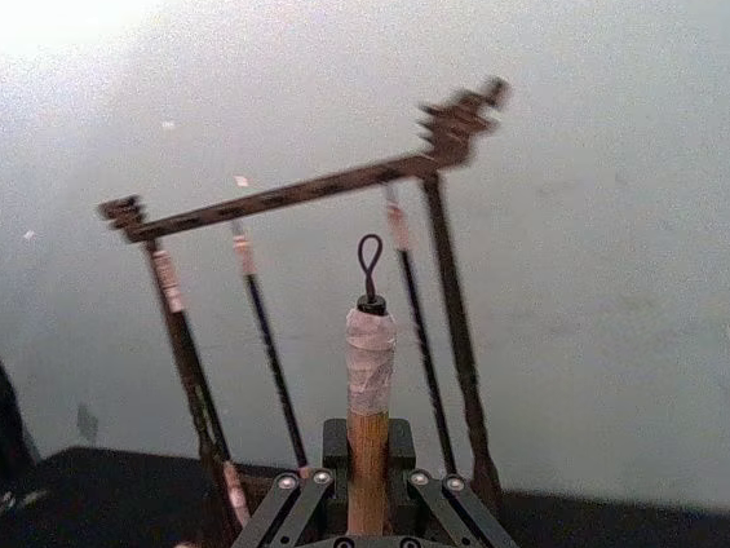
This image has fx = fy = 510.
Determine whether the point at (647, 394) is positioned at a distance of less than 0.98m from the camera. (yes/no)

yes

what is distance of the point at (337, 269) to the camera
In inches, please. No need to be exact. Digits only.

21

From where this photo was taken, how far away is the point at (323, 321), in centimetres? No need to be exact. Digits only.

55

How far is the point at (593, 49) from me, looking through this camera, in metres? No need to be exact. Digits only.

0.37

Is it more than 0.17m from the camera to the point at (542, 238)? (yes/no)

yes

